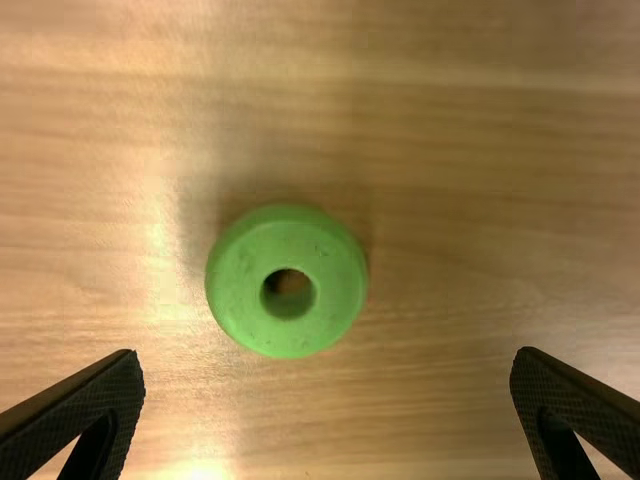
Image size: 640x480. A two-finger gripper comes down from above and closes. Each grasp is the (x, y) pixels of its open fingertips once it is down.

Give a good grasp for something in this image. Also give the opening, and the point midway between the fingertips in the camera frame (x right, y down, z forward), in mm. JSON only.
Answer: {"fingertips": [[177, 267], [391, 272]], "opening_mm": 75, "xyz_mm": [-13, 11, 138]}

